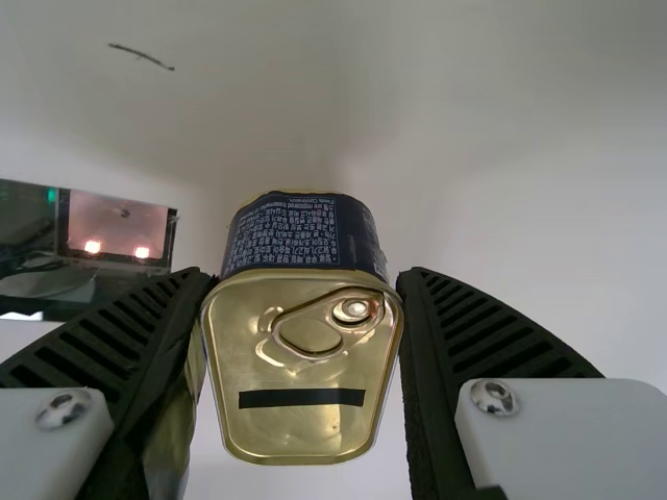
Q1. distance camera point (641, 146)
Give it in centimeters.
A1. The camera is 20.8 cm from point (641, 146).

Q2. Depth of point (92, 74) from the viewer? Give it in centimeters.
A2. That's 14.7 cm.

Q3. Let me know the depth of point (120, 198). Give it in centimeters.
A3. Roughly 16.3 cm from the viewpoint.

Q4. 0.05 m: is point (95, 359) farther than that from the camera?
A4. yes

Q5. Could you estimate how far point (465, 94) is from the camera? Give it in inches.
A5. I'd estimate 7.0 in.

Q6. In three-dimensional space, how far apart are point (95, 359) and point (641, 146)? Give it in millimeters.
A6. It comes to 254 mm.

